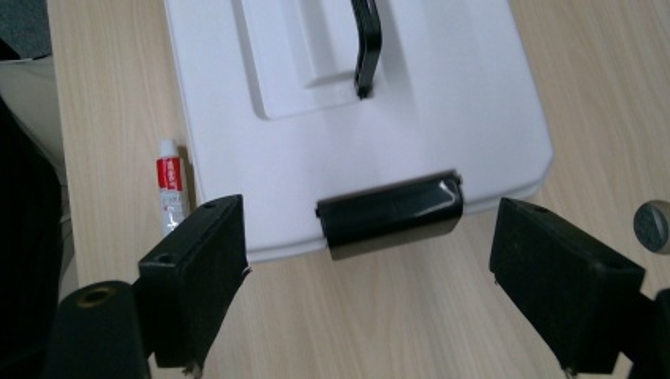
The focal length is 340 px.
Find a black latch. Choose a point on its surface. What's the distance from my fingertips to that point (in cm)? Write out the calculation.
Where the fingertips would meet: at (361, 209), depth: about 11.2 cm
Black latch: at (389, 213), depth: about 16.2 cm
Ahead = object depth - fingertip depth = 16.2 - 11.2 = 5.0 cm
Right of the fingertips: about 1.7 cm
Down from the fingertips: about 0.5 cm
Total distance = sqrt(ahead^2 + right^2 + down^2) = sqrt(5.0^2 + 1.7^2 + 0.5^2) = 5.3 cm
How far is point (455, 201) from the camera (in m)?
0.16
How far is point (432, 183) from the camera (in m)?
0.16
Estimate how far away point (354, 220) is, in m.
0.16
